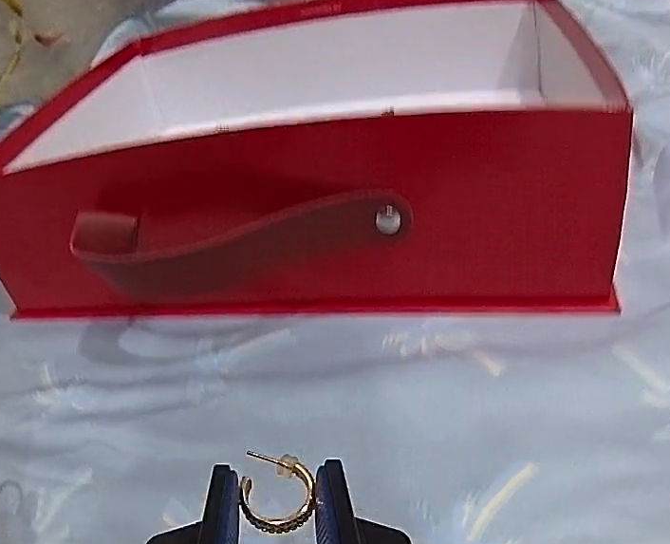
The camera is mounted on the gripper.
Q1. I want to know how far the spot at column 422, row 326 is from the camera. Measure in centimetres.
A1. about 24.9 cm

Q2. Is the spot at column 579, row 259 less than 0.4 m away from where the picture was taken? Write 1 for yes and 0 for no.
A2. 1

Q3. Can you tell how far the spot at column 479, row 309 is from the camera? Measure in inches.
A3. about 9.9 in

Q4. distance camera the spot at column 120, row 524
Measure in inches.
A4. about 7.5 in

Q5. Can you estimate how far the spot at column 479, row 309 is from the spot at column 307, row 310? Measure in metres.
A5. about 0.078 m

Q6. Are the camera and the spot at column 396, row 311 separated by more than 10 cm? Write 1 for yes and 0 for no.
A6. 1

